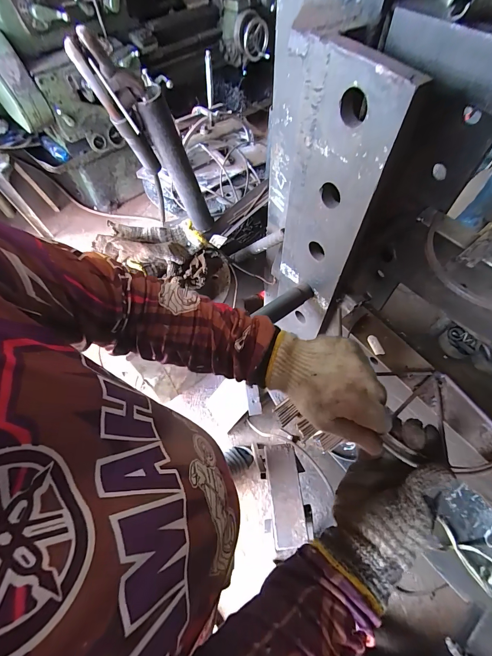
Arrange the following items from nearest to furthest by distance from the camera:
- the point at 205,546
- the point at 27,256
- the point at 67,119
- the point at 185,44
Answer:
the point at 27,256
the point at 205,546
the point at 67,119
the point at 185,44

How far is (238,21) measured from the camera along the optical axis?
69.30 inches

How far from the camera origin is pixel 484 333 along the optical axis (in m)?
0.58

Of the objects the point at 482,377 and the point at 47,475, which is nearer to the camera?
the point at 47,475

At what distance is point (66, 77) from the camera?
143.5 cm

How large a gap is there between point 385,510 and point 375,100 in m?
0.38

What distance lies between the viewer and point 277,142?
0.49 m

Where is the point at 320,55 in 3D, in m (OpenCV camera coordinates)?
(0.071, -0.258, 0.275)

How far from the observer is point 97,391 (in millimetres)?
227

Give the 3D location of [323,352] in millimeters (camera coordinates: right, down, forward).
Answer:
(84, 27, 318)

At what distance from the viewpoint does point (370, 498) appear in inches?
12.47

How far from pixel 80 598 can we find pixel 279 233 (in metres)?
0.47

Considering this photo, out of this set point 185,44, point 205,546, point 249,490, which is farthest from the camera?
point 185,44

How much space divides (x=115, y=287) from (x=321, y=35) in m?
0.30

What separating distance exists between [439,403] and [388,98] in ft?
1.10

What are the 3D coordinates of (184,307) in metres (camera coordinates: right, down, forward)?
(-0.068, -0.023, 0.330)

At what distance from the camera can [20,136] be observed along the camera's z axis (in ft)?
5.78

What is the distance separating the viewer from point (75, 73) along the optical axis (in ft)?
4.63

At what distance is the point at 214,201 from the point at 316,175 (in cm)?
52.7

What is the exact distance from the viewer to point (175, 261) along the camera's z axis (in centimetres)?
50.7

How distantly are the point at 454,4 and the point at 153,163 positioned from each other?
1.548ft

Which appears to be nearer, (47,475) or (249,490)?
(47,475)

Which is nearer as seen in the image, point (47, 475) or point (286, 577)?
point (47, 475)
